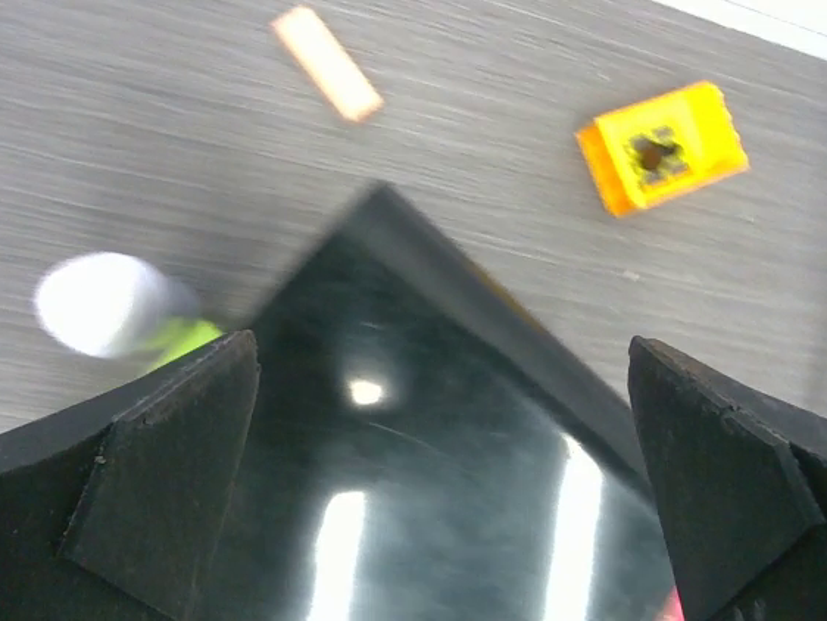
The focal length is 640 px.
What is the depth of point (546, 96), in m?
0.448
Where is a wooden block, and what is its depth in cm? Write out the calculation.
Pixel: (302, 31)
Opposite edges: (287, 12), (367, 114)
Apparent span = sqrt((367 - 287)^2 + (114 - 12)^2) = 130 px
Real span ≈ 8.0 cm
Distance = focal length * real span / apparent span = 640 * 8.0 / 130 = 39.4 cm
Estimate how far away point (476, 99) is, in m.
0.434
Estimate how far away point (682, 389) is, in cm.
11.6
